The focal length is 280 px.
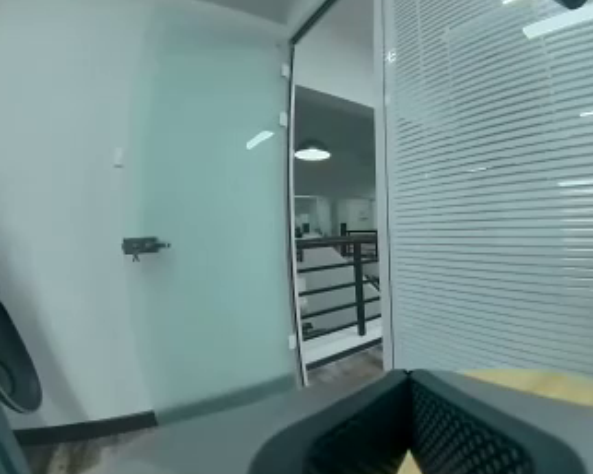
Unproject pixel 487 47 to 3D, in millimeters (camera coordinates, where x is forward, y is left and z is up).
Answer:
(549, -486, 544)

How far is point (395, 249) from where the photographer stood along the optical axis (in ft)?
2.951

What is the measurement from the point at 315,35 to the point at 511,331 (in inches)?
88.59

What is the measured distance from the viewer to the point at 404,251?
0.865 meters

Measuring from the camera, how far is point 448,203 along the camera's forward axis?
70.7 centimetres

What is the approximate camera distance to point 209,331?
1.562m

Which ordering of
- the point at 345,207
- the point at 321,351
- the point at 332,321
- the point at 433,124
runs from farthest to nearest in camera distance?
the point at 345,207 > the point at 332,321 > the point at 321,351 > the point at 433,124

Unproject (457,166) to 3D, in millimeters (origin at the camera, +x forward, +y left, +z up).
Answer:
(674, -442, 202)

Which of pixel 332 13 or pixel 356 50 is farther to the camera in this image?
pixel 356 50

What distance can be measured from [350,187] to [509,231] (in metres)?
2.320

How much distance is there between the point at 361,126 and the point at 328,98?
25.32 inches

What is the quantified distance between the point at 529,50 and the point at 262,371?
1.954m

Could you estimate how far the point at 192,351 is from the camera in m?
1.524

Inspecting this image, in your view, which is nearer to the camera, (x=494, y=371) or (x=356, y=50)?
(x=494, y=371)

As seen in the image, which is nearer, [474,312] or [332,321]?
[474,312]

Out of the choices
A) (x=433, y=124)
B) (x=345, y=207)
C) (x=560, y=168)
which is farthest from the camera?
(x=345, y=207)

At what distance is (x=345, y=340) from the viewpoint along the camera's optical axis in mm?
2162

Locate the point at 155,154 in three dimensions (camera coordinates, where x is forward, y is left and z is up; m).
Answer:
(1.447, 0.743, 0.411)

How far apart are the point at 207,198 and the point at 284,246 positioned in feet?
1.702

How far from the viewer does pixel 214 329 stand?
61.98 inches

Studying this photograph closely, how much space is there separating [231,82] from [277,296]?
1.281 metres

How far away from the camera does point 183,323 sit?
1.511 m

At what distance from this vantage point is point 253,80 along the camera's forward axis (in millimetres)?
1612
